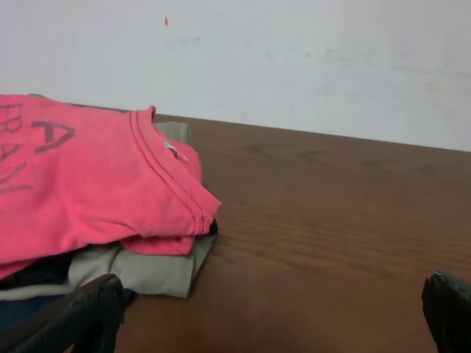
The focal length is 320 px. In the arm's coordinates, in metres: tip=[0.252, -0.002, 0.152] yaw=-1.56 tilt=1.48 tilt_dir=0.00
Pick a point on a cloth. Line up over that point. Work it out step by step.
Cloth: pixel (78, 176)
Where the gripper would land: below the image
Error right in the image ≈ -0.142 m
Error up in the image ≈ 0.139 m
Image right, in the arm's axes = (cos(yaw), sin(yaw)) = (cos(-1.56), sin(-1.56)) = (0.011, -1.000)
Image up, in the arm's axes = (-sin(yaw), cos(yaw)) = (1.000, 0.011)
Move = error right * image right + error up * image up = -0.142 * (0.011, -1.000) + 0.139 * (1.000, 0.011) = (0.137, 0.144) m
Goal = tip + move = (0.252, -0.002) + (0.137, 0.144) = (0.389, 0.142) m
Length of the move = sqrt(0.137^2 + 0.144^2) = 0.199 m
Already lined up (within 0.02 m)? 0.199 >= 0.02, so no
